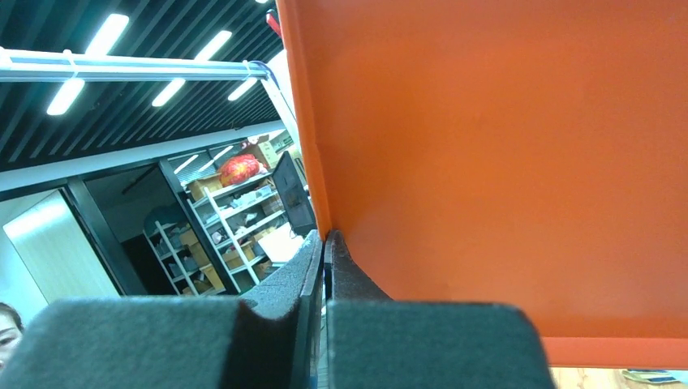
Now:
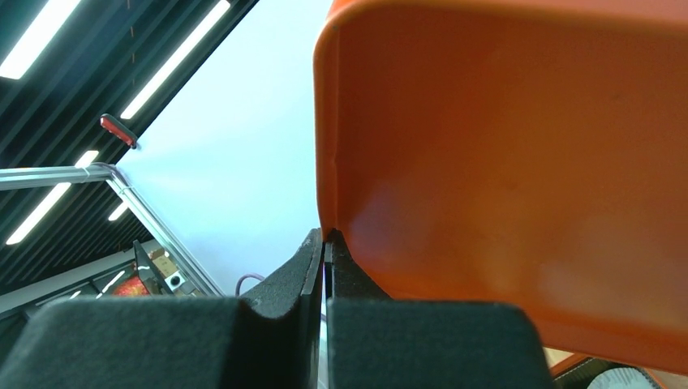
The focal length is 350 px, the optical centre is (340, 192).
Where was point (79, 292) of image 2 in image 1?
[197, 156]
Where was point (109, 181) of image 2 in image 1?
[264, 80]
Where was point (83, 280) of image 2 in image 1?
[202, 148]
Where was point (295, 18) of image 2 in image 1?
out of view
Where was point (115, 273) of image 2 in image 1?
[226, 146]
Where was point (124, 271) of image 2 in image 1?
[232, 147]
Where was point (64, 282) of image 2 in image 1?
[187, 146]
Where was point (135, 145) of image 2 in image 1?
hidden
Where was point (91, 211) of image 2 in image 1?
[216, 88]
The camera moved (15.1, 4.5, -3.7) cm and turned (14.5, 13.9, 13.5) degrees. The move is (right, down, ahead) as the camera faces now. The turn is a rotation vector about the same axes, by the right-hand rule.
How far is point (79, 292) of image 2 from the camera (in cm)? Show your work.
In image 1: (197, 156)
Lens distortion: small
With the camera's turn undone = (197, 156) rotated by (-14.5, -13.9, -13.5) degrees = (87, 298)
Disparity in x = 87 - 79 = 8 px, too small to triangulate
Depth by eye ~ 385.6 cm
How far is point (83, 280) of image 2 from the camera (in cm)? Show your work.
In image 1: (202, 148)
Lens distortion: small
With the camera's turn undone = (202, 148) rotated by (-14.5, -13.9, -13.5) degrees = (92, 287)
Disparity in x = 92 - 83 = 9 px, too small to triangulate
Depth by eye ~ 387.0 cm
